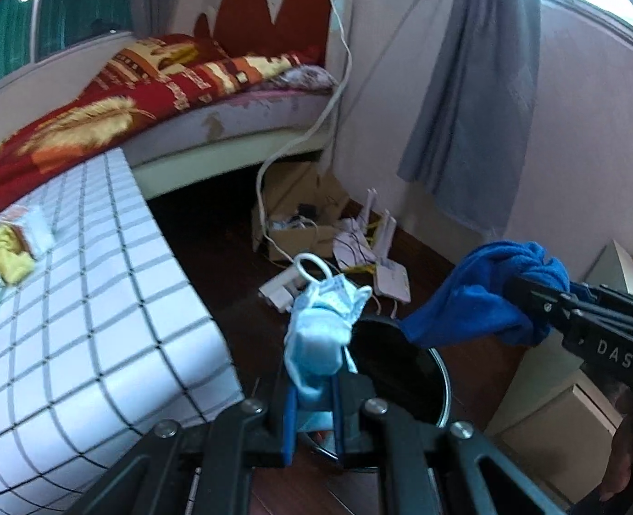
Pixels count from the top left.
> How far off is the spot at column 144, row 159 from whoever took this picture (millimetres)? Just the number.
548
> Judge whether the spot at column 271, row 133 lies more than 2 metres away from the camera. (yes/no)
no
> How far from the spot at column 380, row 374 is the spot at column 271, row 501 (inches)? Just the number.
13.0
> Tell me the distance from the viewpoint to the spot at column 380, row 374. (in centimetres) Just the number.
48.9
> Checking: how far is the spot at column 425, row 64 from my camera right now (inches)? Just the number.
24.1
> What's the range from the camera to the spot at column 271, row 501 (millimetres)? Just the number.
368
